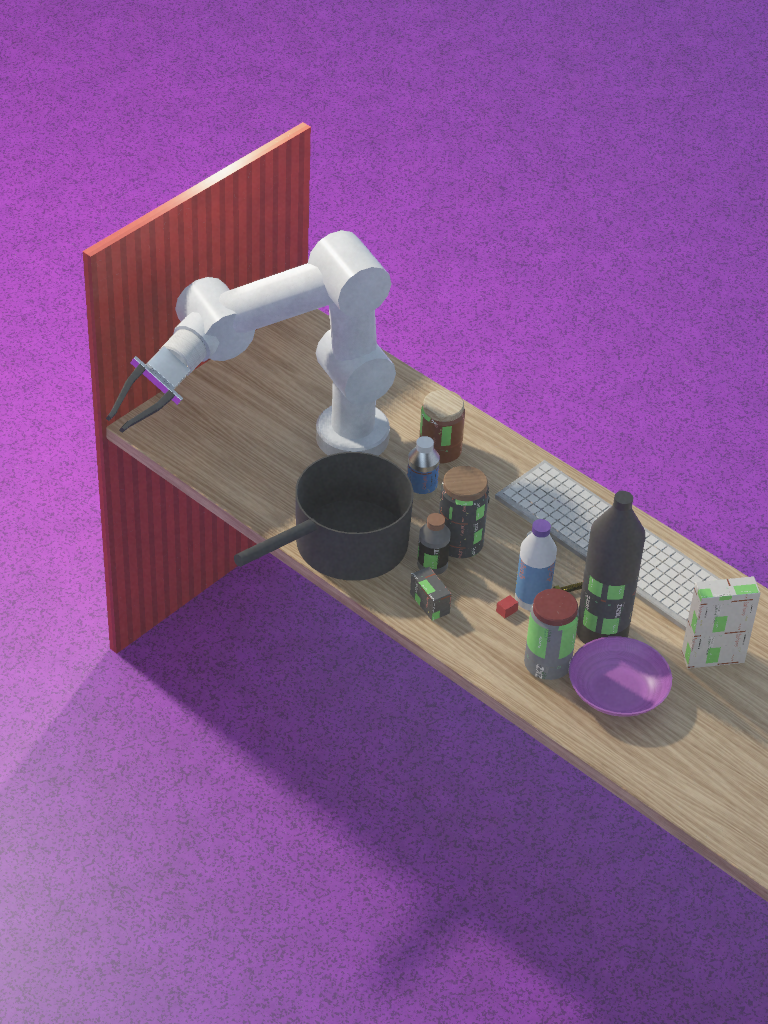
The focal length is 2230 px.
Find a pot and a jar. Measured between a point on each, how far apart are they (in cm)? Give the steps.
Pot: at (347, 517), depth ≈ 387.5 cm
Jar: at (551, 634), depth ≈ 354.8 cm
Offset in the image plane ≈ 37.9 cm
Depth offset = 387.5 − 354.8 = 32.7 cm
Straight-line distance = √(offset in the image plane² + depth offset²) = √(37.9² + 32.7²) = 50.1 cm
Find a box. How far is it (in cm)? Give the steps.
Pixel: (720, 622)
Edges: (688, 616), (751, 628)
Apparent span = √((751 − 688)² + (628 − 616)²) = 64 px
True span ≈ 10.7 cm
Depth = focal length × true span ÷ apparent span = 2230 × 10.7 ÷ 64 = 372.8 cm
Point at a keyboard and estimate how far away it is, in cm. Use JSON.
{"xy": [572, 529], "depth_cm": 385.8}
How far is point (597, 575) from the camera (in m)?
3.572
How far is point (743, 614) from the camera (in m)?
3.587
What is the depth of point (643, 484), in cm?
485.1
